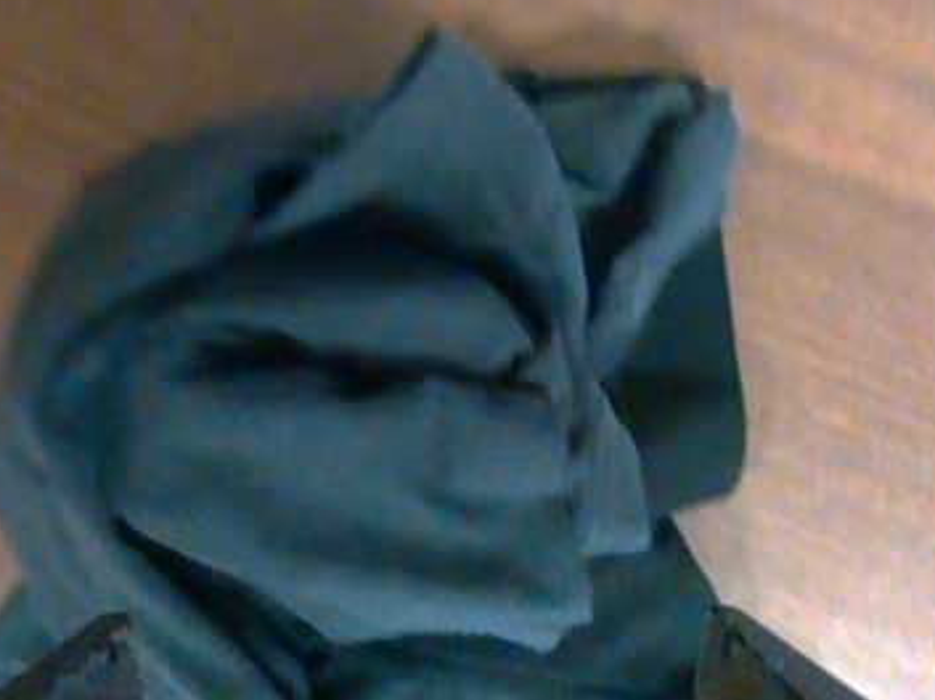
### Along the approach direction, how far is the cloth seen at (374, 332) past the fingertips? Answer in a sentence.
That'd be 16.8 centimetres.

### In this picture, the cloth seen at (374, 332) is left of the gripper or right? Answer in a sentence.
That's left.

